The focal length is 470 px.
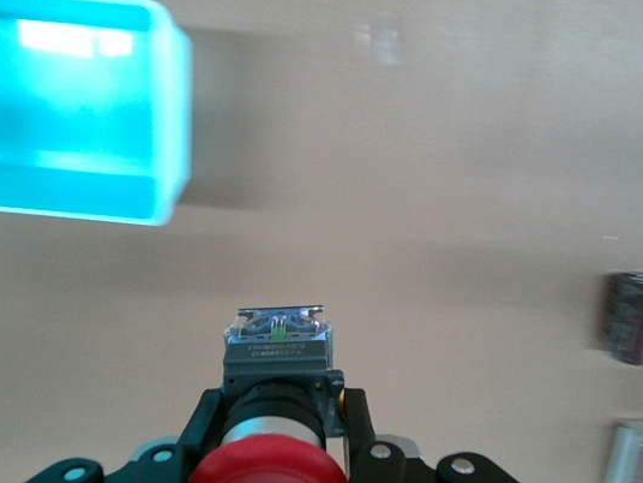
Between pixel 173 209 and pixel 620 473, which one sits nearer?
pixel 173 209

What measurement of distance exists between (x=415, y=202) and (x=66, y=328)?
0.887 feet

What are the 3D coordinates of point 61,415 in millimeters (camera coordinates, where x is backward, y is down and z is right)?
(-365, 138, -207)

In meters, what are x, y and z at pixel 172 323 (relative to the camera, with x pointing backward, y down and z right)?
(-0.342, 0.061, -0.110)

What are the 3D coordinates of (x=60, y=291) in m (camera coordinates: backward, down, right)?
(-0.331, 0.036, -0.188)

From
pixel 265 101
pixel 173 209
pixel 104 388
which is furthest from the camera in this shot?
pixel 104 388

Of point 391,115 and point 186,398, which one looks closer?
point 391,115

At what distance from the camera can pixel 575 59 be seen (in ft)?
0.948

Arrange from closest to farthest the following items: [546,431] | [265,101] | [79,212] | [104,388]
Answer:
[79,212], [265,101], [104,388], [546,431]

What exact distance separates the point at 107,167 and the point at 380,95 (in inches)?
7.24

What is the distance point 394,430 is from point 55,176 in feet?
1.025

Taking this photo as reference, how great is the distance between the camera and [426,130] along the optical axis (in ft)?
0.987

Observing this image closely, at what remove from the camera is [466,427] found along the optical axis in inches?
14.95

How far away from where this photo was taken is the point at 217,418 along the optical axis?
0.480 feet

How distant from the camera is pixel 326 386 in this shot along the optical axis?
0.476 feet

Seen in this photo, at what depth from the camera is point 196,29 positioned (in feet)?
0.911

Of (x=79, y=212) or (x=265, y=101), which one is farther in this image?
(x=265, y=101)

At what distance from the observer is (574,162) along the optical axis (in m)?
0.310

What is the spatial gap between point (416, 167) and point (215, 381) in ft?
0.722

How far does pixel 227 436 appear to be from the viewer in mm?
120

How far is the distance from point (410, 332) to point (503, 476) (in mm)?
246

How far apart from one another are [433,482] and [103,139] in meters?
0.279

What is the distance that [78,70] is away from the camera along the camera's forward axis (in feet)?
0.928
